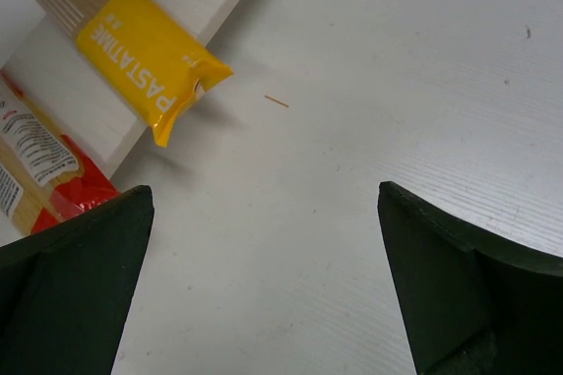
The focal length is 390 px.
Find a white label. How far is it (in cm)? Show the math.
Position in the image: (43, 156)
Opposite edges: (3, 137), (31, 112)
Span in pixels = √((31 - 3)² + (137 - 112)²) = 38 px
Actual span ≈ 3.1 cm
Distance from the camera = focal length × actual span / span in pixels = 390 × 3.1 / 38 = 31.8 cm
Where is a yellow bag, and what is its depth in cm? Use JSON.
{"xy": [153, 62], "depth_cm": 31.6}
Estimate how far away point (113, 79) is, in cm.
33.6
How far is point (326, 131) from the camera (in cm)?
36.7
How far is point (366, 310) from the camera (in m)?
0.305
